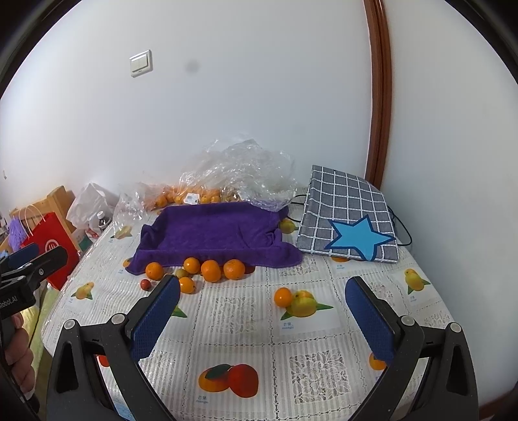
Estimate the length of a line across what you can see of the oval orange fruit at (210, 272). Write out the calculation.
Actual size ≈ 4.3 cm
Endpoints: (207, 260), (214, 282)
Size in the image = √((214 − 207)² + (282 − 260)²) = 23 px
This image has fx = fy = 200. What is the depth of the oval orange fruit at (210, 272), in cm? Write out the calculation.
Depth = focal length × actual size ÷ size in the image = 200 × 4.3 ÷ 23 = 37.4 cm
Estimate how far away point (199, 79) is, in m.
0.505
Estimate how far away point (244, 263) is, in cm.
40.0
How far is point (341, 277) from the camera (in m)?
0.357
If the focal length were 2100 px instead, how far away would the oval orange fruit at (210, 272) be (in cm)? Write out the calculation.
Depth = focal length × actual size ÷ size in the image = 2100 × 4.3 ÷ 23 = 392.6 cm
